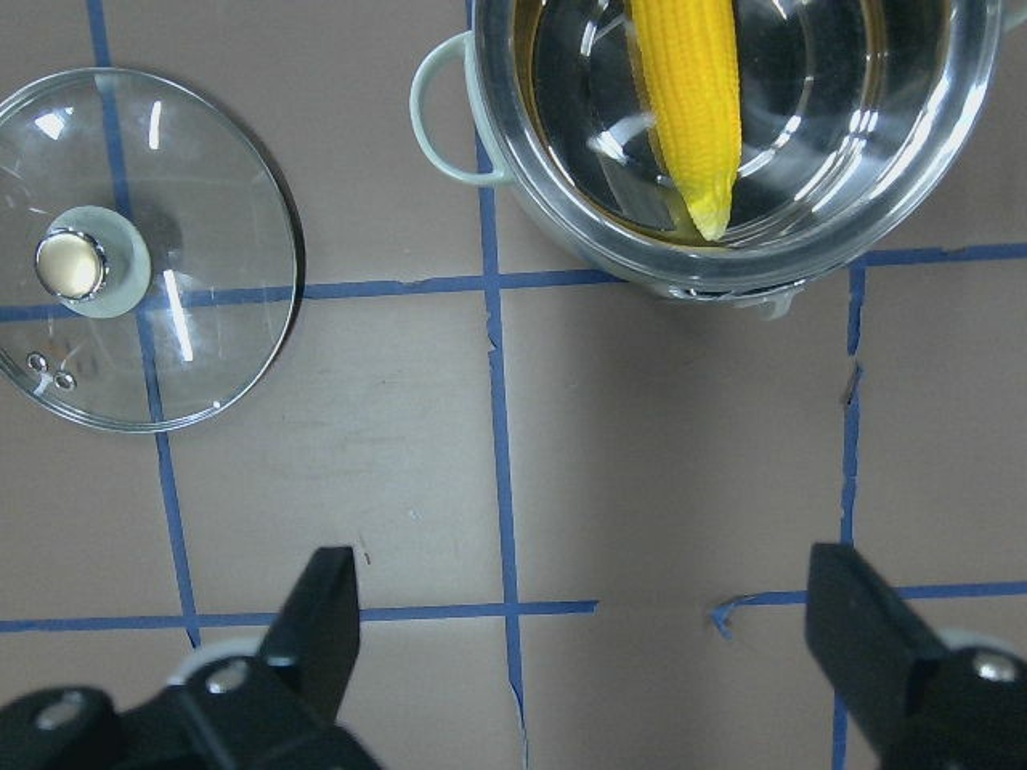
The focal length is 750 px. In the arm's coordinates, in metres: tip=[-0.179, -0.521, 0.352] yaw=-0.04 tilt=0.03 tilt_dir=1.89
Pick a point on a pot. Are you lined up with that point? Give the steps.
Pot: at (864, 92)
Going straight down, the gripper lands at: (562, 346)
Gap right in the image ≈ 0.166 m
Gap up in the image ≈ 0.147 m
Image right, in the arm's axes = (cos(yaw), sin(yaw)) = (cos(-0.04), sin(-0.04)) = (0.999, -0.040)
Image up, in the arm's axes = (-sin(yaw), cos(yaw)) = (0.040, 0.999)
Move = gap right × image right + gap up × image up = 0.166 × (0.999, -0.040) + 0.147 × (0.040, 0.999) = (0.172, 0.140) m
Target = tip + move = (-0.179, -0.521) + (0.172, 0.140) = (-0.007, -0.381) m
Distance to move = √(0.172² + 0.140²) = 0.222 m
Lined up (within 0.02 m)? 0.222 ≥ 0.02, so no
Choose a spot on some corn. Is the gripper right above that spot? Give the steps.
Corn: at (686, 36)
Going straight down, the gripper lands at: (562, 346)
Gap right in the image ≈ 0.063 m
Gap up in the image ≈ 0.171 m
Image right, in the arm's axes = (cos(yaw), sin(yaw)) = (cos(-0.04), sin(-0.04)) = (0.999, -0.040)
Image up, in the arm's axes = (-sin(yaw), cos(yaw)) = (0.040, 0.999)
Move = gap right × image right + gap up × image up = 0.063 × (0.999, -0.040) + 0.171 × (0.040, 0.999) = (0.070, 0.168) m
Target = tip + move = (-0.179, -0.521) + (0.070, 0.168) = (-0.109, -0.353) m
Distance to move = √(0.070² + 0.168²) = 0.182 m
Lined up (within 0.02 m)? 0.182 ≥ 0.02, so no
